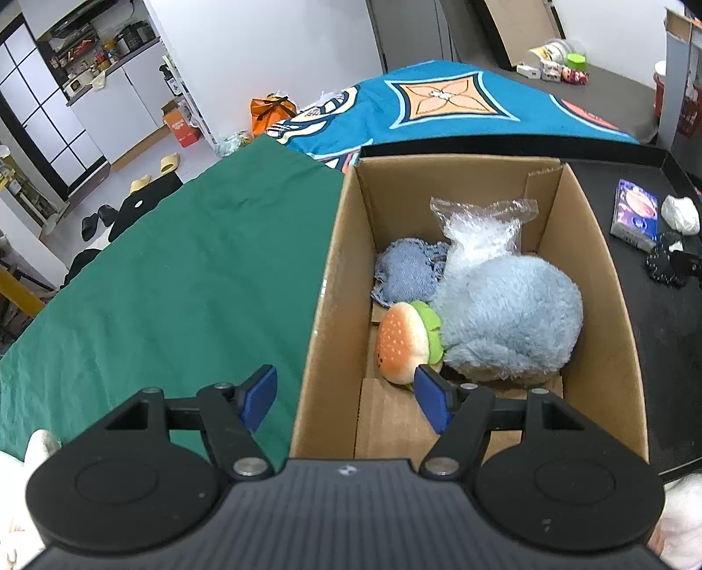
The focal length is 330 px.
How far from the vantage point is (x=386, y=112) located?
443 millimetres

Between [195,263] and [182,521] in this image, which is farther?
[195,263]

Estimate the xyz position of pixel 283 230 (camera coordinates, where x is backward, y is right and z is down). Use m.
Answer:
(-0.348, -0.068, -0.068)

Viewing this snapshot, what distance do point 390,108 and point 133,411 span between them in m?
0.506

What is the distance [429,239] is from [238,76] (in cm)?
134.7

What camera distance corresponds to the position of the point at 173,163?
1.523 metres

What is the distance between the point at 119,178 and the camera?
183.1 cm

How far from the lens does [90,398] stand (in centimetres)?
29.4

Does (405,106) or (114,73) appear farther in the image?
(114,73)

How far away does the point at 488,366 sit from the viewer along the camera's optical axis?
15.1cm

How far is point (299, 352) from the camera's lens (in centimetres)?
25.8

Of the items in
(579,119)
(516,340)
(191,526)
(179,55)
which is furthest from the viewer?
(179,55)

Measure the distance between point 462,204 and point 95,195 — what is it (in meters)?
2.634

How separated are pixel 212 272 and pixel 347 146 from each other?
0.242m

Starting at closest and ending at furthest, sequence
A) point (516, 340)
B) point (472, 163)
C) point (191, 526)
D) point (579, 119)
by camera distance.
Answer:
point (191, 526) < point (516, 340) < point (472, 163) < point (579, 119)

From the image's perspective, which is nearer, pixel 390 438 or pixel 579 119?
pixel 390 438

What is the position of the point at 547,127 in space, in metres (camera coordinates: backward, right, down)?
(-0.340, 0.275, -0.225)

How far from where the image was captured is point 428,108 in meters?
0.422

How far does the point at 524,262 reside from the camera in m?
0.152

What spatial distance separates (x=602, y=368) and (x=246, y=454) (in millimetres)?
169

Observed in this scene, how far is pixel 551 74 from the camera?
0.465 m

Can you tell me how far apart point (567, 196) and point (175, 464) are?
0.764 feet

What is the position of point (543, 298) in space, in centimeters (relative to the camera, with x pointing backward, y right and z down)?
(-13.9, 9.6, 0.3)
